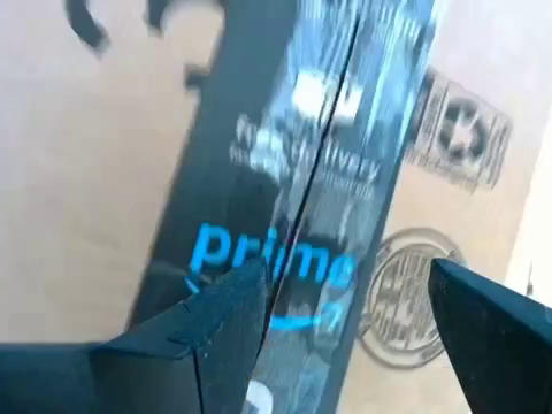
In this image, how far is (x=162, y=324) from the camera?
67mm

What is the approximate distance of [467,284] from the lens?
8.0cm

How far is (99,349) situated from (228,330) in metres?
0.036

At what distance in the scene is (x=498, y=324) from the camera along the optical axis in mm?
66

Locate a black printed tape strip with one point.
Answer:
(312, 176)

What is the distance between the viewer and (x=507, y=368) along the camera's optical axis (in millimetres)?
64

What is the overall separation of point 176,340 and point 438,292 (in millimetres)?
65

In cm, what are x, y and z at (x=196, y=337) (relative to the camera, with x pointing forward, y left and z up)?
(6.2, 1.3, -2.2)

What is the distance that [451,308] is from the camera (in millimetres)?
84

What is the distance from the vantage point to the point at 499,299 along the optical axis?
7.1 cm

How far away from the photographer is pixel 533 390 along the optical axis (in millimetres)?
57

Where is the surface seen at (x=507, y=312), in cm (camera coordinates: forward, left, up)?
(6.5, -4.3, -2.0)

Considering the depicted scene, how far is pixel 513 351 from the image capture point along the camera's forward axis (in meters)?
0.062

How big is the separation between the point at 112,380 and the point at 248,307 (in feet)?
0.157
